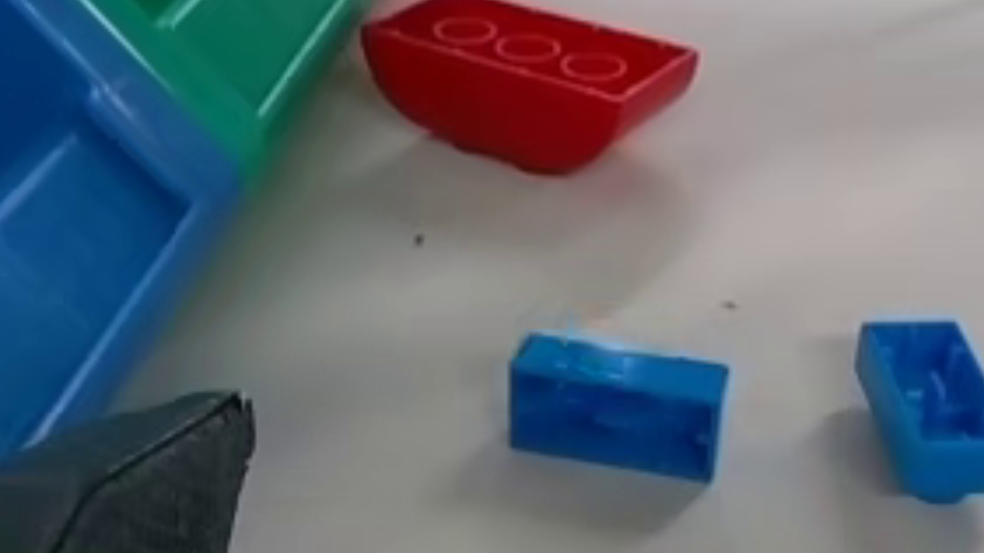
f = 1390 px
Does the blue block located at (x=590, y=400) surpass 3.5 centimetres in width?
No
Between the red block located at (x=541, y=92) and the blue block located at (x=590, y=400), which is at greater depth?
red block
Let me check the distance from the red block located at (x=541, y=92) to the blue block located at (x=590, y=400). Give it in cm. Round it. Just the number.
9
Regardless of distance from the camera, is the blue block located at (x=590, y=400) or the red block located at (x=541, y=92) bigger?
red block
